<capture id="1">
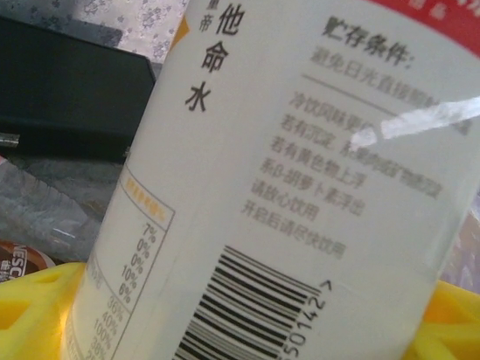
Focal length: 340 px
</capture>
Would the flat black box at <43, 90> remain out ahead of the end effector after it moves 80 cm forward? No.
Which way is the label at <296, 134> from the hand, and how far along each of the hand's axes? 1.3 cm right; 5.2 cm up; 2.2 cm back.
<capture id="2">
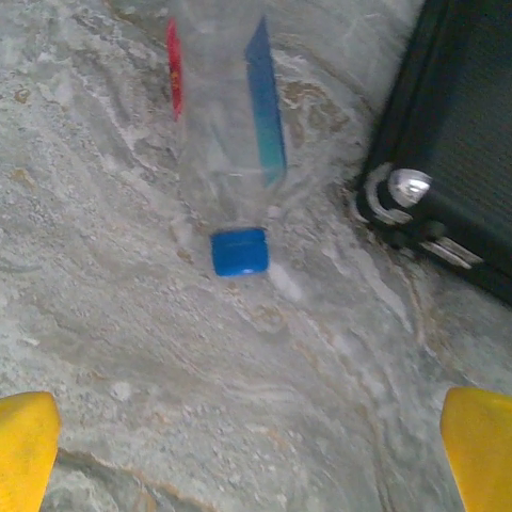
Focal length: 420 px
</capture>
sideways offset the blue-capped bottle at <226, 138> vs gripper 1.3 cm left.
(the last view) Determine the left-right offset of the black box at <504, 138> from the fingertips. 15.6 cm right.
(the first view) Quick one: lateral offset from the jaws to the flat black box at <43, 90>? 21.3 cm left.
